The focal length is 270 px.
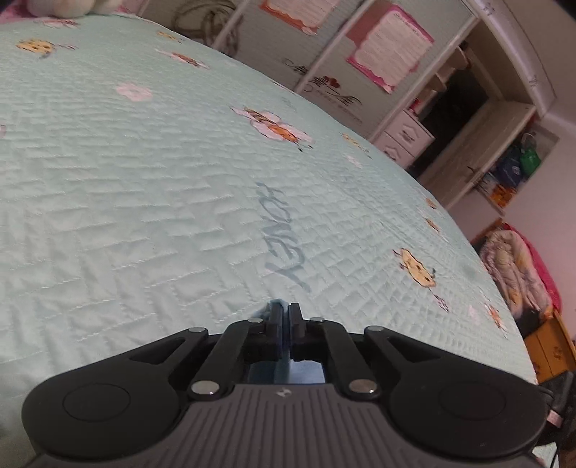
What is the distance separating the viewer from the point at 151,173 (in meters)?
0.178

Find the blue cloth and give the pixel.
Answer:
(284, 325)

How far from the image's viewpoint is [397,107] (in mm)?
1629

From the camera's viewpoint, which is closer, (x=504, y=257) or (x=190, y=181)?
(x=190, y=181)

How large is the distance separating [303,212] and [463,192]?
7.503ft

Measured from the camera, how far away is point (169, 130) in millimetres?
232

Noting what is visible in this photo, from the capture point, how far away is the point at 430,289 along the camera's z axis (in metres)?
0.352

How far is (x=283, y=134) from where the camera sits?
42.0 centimetres

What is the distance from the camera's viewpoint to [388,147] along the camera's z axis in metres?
1.838

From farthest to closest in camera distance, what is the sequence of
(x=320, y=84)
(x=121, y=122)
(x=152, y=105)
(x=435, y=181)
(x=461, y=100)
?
(x=461, y=100) → (x=435, y=181) → (x=320, y=84) → (x=152, y=105) → (x=121, y=122)

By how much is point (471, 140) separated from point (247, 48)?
7.450 ft

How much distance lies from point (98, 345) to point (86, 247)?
5.3 centimetres

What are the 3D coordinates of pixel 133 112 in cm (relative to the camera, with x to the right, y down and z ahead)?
(-15.3, -13.5, 21.7)

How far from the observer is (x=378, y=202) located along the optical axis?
0.467 m

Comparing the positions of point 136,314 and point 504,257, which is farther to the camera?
point 504,257

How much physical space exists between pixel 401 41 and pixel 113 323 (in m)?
2.061

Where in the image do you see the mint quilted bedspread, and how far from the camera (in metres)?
(143, 198), 0.158 metres

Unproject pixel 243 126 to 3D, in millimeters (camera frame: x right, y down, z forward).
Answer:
(-56, -165, 348)

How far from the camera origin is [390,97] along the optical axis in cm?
159.4
